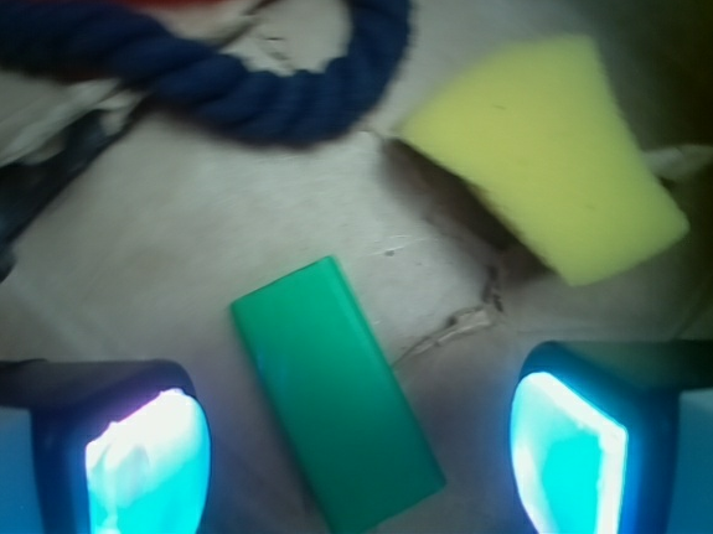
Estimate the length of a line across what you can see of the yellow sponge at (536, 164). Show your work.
Real size ≈ 5.3 cm
Endpoints: (482, 60), (597, 279)
Size in the image = √((597 - 482)² + (279 - 60)²) = 247 px
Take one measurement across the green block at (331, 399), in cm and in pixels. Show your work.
Real size ≈ 2.9 cm
Endpoints: (281, 424), (391, 371)
Size in the image = √((391 - 281)² + (424 - 371)²) = 122 px
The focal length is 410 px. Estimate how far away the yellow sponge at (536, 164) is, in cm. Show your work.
Distance from the camera = focal length × real size / size in the image = 410 × 5.3 / 247 = 8.8 cm
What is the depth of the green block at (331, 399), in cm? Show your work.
Distance from the camera = focal length × real size / size in the image = 410 × 2.9 / 122 = 9.7 cm
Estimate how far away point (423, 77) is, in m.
0.12
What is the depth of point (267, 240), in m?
0.11
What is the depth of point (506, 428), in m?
0.11
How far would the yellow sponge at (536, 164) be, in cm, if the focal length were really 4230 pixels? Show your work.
Distance from the camera = focal length × real size / size in the image = 4230 × 5.3 / 247 = 90.8 cm
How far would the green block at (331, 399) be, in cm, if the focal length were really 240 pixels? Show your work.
Distance from the camera = focal length × real size / size in the image = 240 × 2.9 / 122 = 5.7 cm
